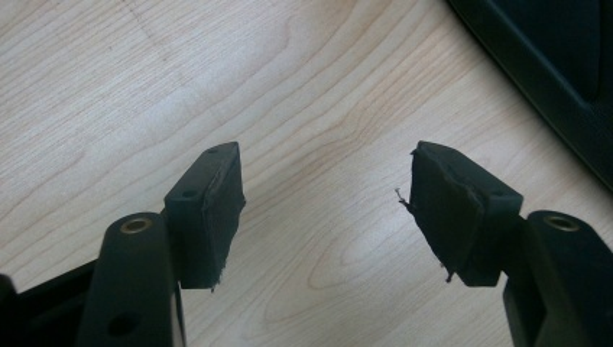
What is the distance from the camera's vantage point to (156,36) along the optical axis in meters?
0.17

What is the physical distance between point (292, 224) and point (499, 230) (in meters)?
0.11

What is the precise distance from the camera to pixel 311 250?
0.570ft

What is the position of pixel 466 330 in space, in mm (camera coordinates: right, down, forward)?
(90, 89, 177)

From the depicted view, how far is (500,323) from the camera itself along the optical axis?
0.583 feet

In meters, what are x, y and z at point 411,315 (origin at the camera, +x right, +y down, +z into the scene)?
(0.059, 0.080, 0.175)

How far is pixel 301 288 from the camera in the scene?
0.17 m

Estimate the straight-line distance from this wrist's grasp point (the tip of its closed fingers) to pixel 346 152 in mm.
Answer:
73

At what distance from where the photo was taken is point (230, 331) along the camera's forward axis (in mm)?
168

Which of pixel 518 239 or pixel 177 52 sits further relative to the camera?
pixel 177 52

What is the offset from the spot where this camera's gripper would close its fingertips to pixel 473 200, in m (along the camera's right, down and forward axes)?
(0.036, 0.011, -0.032)

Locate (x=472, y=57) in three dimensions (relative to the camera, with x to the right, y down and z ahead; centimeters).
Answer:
(9.9, -7.0, 18.6)

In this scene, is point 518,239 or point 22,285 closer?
point 518,239

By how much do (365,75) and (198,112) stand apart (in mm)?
97

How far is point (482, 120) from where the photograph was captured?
18.4 cm

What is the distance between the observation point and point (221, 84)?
0.578 ft

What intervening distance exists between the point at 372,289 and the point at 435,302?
0.04 metres

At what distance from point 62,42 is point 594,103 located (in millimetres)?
287

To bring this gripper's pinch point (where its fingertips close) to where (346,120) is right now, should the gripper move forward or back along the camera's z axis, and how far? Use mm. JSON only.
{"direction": "forward", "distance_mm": 71}

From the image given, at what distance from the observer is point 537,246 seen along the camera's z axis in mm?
65

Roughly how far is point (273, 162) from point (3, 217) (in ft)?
0.48

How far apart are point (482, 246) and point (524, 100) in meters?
0.15

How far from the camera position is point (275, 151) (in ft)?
0.58

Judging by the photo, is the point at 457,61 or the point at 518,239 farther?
the point at 457,61

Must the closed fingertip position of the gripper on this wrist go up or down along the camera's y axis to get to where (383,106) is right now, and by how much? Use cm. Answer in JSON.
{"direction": "up", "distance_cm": 3.4}
